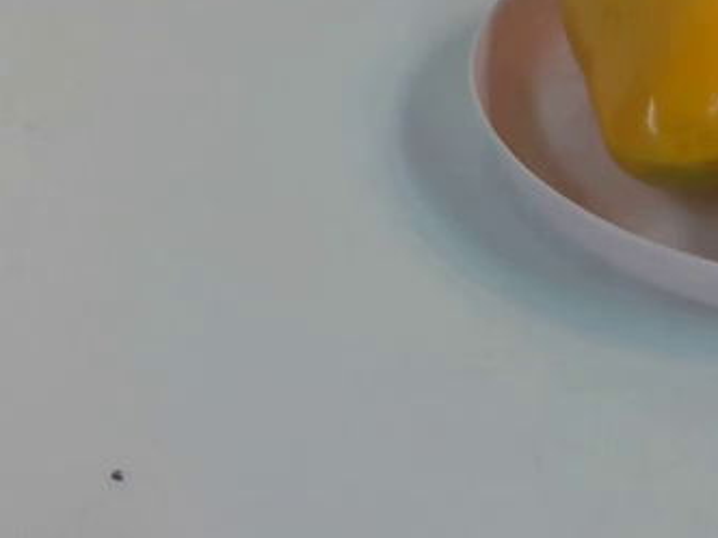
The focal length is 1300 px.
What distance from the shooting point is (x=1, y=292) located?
0.330m

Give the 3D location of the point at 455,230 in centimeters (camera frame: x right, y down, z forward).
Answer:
(2.5, -1.0, 33.9)

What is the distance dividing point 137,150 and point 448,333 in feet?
0.381

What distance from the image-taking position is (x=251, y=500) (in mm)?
275

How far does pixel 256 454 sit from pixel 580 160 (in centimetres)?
12.5

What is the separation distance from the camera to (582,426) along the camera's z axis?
0.285 meters

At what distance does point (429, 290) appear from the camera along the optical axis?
1.057ft

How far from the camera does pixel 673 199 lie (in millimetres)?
336

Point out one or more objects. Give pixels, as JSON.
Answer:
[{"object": "pink plate", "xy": [552, 173]}]

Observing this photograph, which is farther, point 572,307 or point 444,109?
point 444,109

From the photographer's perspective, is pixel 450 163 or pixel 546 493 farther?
pixel 450 163

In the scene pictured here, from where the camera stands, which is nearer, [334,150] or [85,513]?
[85,513]

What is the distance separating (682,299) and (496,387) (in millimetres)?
54

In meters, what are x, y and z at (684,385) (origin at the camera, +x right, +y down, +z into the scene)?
(0.073, 0.026, 0.293)

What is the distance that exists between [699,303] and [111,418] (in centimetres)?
14.1

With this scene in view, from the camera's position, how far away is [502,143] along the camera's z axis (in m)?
0.317

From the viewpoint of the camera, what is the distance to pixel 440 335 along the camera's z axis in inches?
12.18

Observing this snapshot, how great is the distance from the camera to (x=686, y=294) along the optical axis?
301mm
